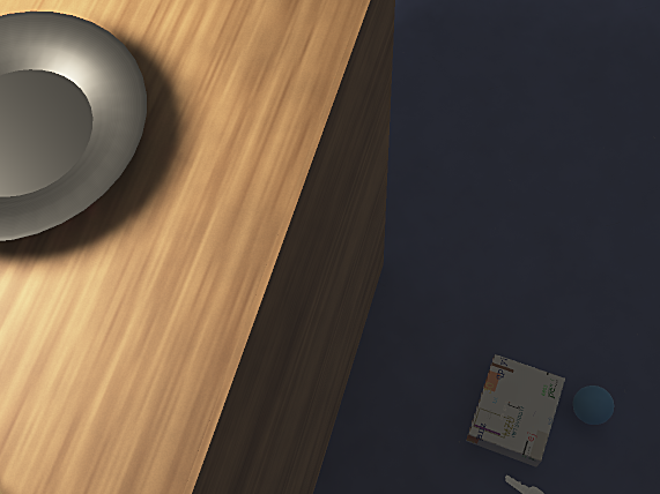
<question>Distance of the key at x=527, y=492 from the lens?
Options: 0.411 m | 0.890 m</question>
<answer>0.890 m</answer>
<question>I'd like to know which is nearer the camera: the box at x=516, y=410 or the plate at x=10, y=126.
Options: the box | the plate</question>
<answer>the plate</answer>
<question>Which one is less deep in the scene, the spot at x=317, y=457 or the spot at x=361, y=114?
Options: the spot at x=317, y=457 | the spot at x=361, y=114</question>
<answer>the spot at x=361, y=114</answer>
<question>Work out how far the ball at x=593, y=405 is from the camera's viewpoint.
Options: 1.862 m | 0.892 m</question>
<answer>0.892 m</answer>
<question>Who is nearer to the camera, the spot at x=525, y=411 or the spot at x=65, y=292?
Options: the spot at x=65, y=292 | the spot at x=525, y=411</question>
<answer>the spot at x=65, y=292</answer>
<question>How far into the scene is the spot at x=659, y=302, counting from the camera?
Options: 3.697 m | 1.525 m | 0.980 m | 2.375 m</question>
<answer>0.980 m</answer>
